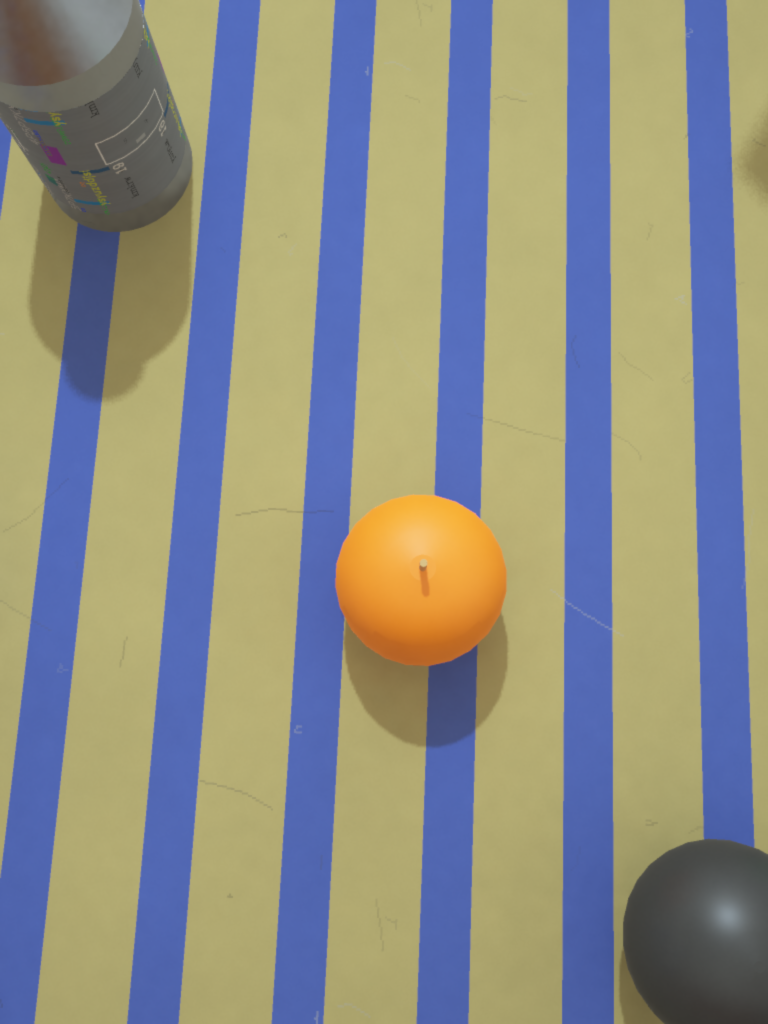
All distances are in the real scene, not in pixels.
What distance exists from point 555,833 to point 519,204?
0.253 metres

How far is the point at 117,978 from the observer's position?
0.352m

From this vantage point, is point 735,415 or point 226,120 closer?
point 735,415

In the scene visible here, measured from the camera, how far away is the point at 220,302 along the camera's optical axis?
406 mm

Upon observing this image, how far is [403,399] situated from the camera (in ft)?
1.299

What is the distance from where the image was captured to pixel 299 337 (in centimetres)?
40.2

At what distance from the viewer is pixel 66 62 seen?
0.315 meters

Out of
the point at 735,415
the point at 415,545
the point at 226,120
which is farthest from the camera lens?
the point at 226,120

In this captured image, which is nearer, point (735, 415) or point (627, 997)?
point (627, 997)

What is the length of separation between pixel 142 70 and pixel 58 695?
23.0 cm

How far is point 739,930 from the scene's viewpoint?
11.58 inches

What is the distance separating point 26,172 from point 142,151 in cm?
7.9

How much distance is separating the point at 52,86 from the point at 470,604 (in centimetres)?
21.8

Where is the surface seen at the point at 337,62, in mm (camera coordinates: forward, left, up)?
(428, 20, 196)

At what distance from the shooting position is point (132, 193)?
389 mm

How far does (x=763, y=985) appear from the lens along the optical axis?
0.290 meters

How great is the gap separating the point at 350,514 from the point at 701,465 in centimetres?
14.0

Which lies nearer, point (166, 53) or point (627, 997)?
point (627, 997)

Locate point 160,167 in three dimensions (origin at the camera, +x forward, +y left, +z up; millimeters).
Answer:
(387, 88, 136)

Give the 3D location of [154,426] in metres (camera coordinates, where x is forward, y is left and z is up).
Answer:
(0.395, 0.092, 0.034)

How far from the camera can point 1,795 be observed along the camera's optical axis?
1.200 ft

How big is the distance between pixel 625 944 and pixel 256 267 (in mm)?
291

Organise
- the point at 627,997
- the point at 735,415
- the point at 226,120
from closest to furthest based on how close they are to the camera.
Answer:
the point at 627,997
the point at 735,415
the point at 226,120
